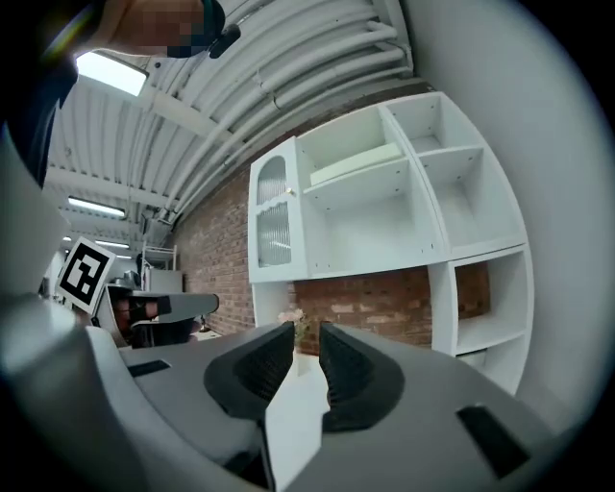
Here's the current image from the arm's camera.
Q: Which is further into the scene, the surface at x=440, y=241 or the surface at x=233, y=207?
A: the surface at x=233, y=207
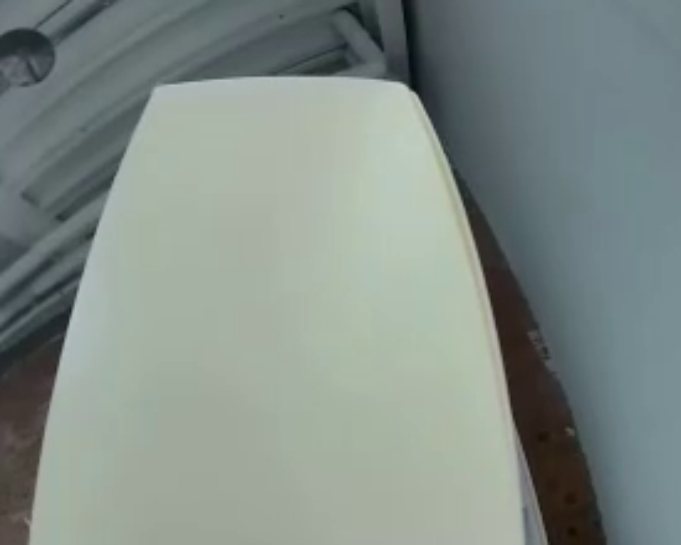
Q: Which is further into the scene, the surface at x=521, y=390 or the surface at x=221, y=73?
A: the surface at x=221, y=73
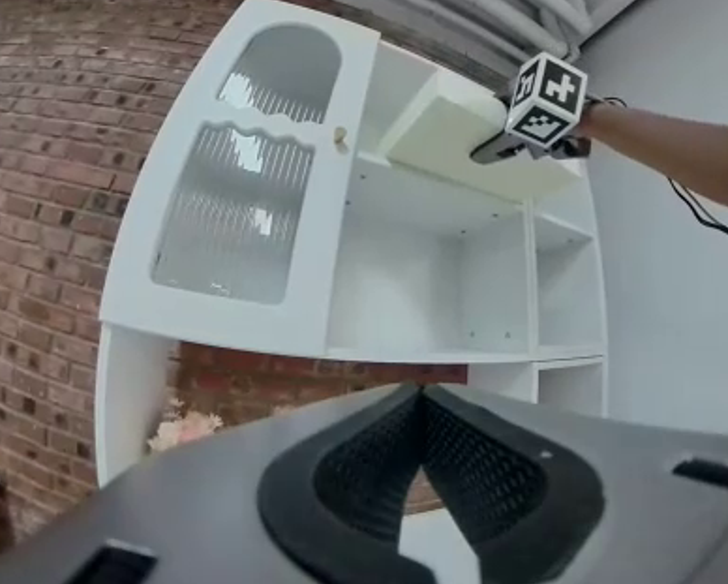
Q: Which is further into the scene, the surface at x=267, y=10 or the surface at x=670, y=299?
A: the surface at x=670, y=299
